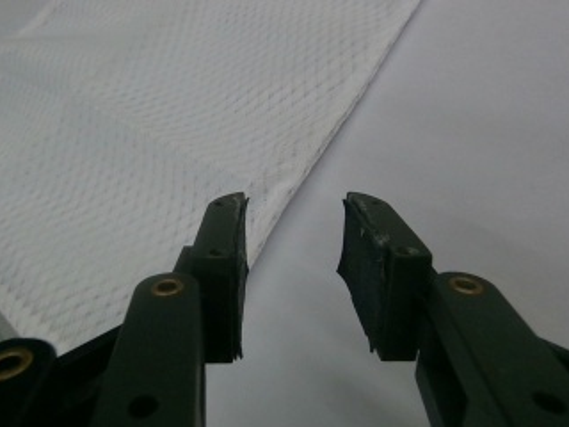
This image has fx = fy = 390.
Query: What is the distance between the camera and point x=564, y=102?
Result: It's about 6.0 in away.
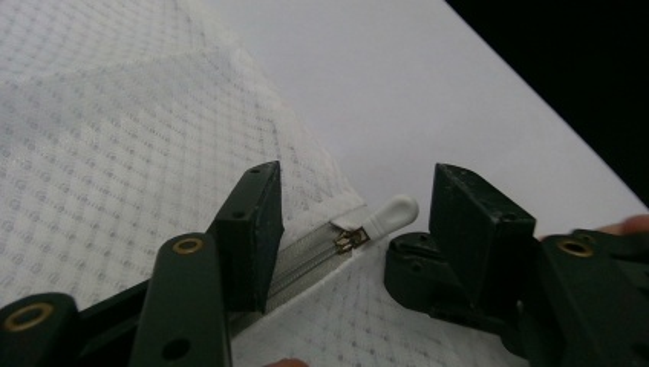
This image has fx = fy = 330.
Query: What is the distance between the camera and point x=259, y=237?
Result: It's about 3.0 in away.
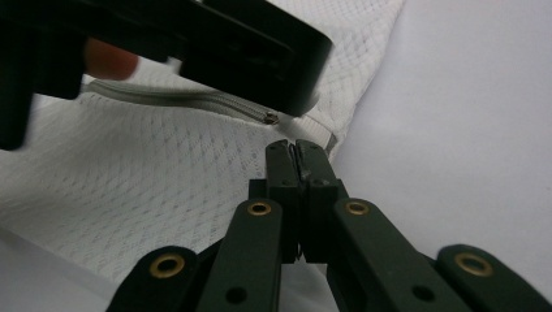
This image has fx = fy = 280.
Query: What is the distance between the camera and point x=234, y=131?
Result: It's about 4.9 in away.
